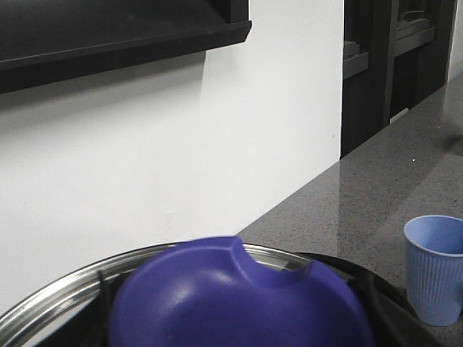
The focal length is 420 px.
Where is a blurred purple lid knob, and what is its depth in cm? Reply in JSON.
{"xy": [239, 330], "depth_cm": 8.6}
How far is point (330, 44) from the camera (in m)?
0.77
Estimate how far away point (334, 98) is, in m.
0.83
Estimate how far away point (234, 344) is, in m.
0.08
